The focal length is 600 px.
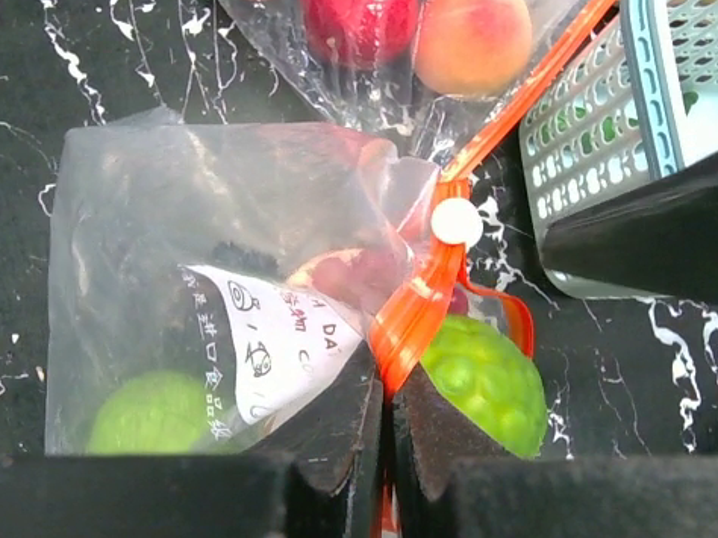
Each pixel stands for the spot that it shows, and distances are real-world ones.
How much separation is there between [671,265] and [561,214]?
21.3cm

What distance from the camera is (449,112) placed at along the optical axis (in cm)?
40.7

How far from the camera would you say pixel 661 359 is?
439mm

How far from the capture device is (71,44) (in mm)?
368

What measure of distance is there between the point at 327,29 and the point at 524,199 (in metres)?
0.183

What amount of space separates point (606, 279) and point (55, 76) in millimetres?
339

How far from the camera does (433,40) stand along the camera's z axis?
359 mm

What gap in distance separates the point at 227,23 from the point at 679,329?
397 mm

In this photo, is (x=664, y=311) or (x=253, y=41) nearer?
(x=253, y=41)

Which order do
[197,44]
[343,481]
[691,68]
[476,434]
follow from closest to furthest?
[343,481] → [476,434] → [197,44] → [691,68]

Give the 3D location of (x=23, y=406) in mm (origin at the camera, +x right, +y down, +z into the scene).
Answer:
(-185, 76, 336)

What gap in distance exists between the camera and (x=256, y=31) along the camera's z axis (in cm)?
39.6

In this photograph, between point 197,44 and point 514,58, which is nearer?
point 514,58

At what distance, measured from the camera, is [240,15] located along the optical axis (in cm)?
39.1

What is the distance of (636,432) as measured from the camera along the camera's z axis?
16.73 inches

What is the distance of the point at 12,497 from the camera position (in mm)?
33

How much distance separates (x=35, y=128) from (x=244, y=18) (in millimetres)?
144

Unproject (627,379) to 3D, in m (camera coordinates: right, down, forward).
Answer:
(0.200, 0.082, 0.429)

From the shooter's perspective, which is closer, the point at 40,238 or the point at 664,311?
the point at 40,238

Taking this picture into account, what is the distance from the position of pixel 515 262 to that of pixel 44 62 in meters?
0.326

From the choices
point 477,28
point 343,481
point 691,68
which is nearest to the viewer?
point 343,481

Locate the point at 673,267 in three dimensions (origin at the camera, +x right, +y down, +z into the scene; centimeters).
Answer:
(9.1, 0.0, 16.5)

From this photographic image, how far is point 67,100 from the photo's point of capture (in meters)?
0.363
